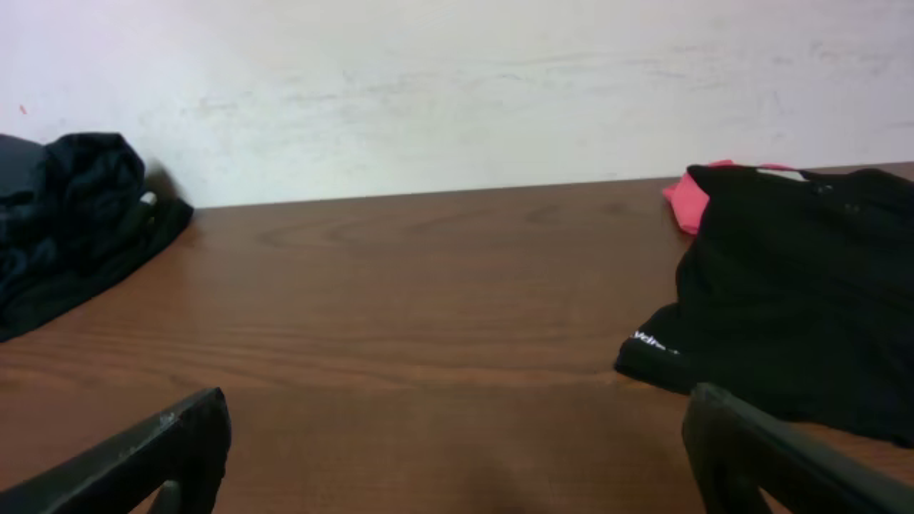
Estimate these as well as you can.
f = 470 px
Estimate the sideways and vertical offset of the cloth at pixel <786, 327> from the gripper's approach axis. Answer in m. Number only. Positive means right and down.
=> [0.230, 0.107]
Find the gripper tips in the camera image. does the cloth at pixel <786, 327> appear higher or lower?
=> higher
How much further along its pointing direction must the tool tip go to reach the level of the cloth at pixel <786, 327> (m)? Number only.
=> 0.199
